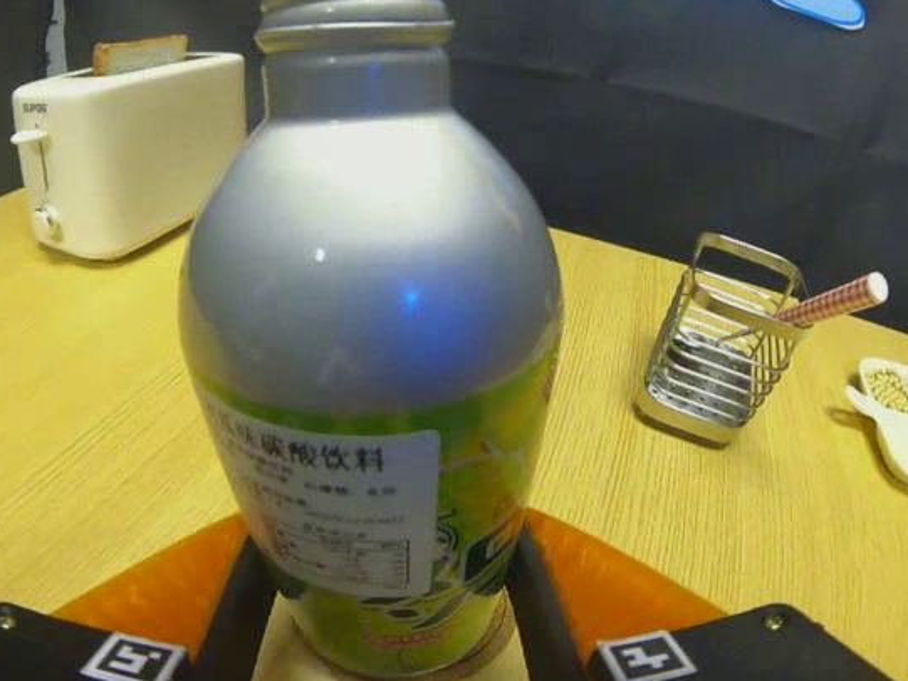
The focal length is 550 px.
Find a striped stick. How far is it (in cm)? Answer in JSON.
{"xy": [829, 302], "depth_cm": 18.2}
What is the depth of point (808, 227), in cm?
45.3
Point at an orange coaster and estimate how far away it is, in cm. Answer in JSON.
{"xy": [158, 591], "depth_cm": 9.3}
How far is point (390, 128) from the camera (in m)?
0.073
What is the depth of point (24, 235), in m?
0.459
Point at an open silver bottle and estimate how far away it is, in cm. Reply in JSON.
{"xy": [371, 264], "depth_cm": 6.7}
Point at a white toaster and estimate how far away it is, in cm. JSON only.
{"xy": [128, 156], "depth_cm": 37.3}
